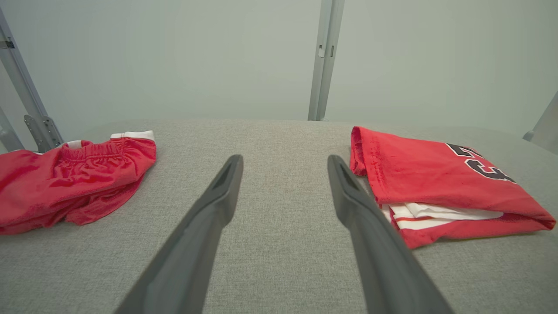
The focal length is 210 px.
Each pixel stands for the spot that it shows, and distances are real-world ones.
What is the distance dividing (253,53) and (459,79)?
76.4cm

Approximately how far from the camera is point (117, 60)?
2.244 ft

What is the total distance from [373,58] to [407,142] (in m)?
0.521

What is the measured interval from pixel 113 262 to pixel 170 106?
0.682 metres

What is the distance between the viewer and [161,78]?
72.2 cm

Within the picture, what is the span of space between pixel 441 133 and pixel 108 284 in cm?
61.9

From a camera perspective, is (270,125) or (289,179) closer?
(289,179)

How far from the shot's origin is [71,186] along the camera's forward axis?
8.84 inches

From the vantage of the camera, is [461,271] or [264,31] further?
[264,31]

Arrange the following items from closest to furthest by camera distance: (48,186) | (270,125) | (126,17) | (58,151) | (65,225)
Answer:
(48,186) < (65,225) < (58,151) < (270,125) < (126,17)

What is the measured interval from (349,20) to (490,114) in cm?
73.0

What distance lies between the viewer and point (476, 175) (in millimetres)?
268

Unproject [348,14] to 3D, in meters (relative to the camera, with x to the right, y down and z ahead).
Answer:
(0.221, -0.430, 0.660)

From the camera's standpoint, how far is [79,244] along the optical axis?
0.207 m

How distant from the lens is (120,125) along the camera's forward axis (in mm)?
460

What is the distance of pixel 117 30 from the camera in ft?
2.096

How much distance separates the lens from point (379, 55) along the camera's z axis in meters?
0.725

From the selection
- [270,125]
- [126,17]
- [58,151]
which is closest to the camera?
[58,151]

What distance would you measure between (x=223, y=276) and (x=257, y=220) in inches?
2.60

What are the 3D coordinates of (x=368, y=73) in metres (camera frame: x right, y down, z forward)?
(0.320, -0.277, 0.757)

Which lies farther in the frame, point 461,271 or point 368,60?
point 368,60

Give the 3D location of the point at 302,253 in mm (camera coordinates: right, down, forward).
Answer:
(24, 103, 213)

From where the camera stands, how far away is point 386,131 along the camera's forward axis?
0.461 meters
